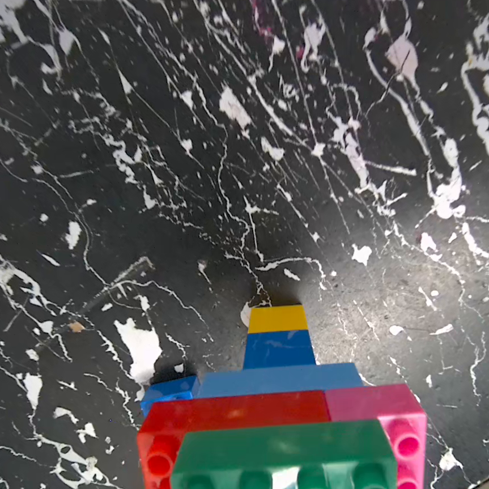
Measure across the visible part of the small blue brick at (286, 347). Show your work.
Physical span ≈ 3.3 cm
Edges: (245, 351), (311, 346)
Span in pixels = √((311 - 245)² + (351 - 346)²) = 66 px
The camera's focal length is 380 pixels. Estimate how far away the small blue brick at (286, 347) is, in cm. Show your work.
Distance = focal length × physical span / span in pixels = 380 × 3.3 / 66 = 19.0 cm
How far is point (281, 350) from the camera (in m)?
0.187
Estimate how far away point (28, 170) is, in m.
0.205
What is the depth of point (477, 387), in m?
0.253
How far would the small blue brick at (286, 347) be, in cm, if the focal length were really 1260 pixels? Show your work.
Distance = focal length × physical span / span in pixels = 1260 × 3.3 / 66 = 63.0 cm
